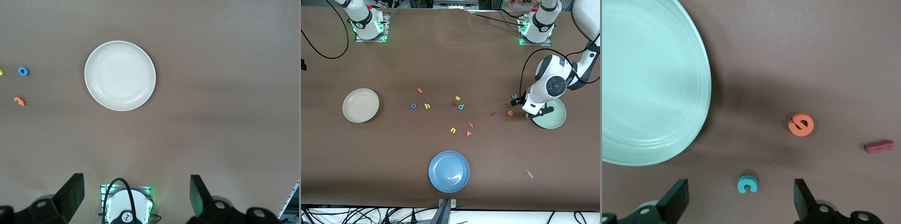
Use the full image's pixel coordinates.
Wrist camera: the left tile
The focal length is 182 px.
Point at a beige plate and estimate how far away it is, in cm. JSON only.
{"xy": [120, 75], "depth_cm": 52.4}
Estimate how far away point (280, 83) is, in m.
0.541
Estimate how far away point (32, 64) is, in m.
0.512
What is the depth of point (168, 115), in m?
0.580
